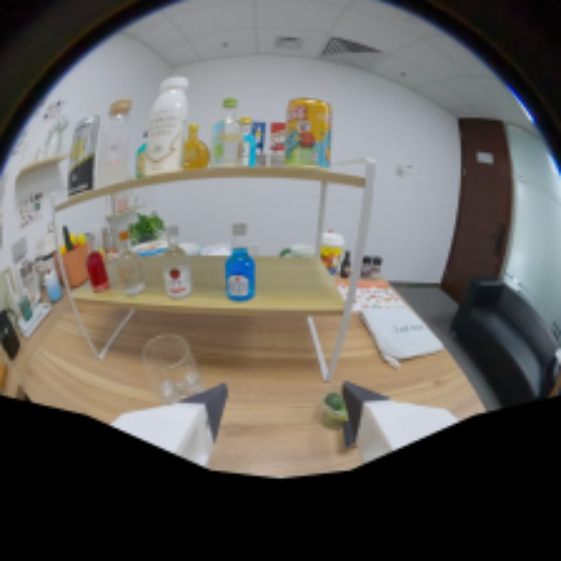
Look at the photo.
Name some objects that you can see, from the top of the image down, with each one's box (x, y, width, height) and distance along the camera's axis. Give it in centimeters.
1. white milk bottle: [145, 78, 43, 97], 17.5 cm
2. yellow beverage can: [286, 98, 47, 70], 19.1 cm
3. clear glass bottle: [213, 98, 30, 70], 20.0 cm
4. clear glass bottle: [240, 118, 15, 50], 28.5 cm
5. small yellow bottle: [183, 123, 27, 47], 29.3 cm
6. two-tier wooden rack: [53, 158, 323, 223], 33.5 cm
7. green potted plant: [128, 213, 37, 32], 128.6 cm
8. blue liquid bottle: [225, 223, 30, 78], 26.8 cm
9. clear glass bottle: [163, 225, 30, 73], 26.3 cm
10. clear glass bottle: [118, 230, 27, 66], 25.9 cm
11. clear drinking glass: [143, 333, 60, 70], 26.4 cm

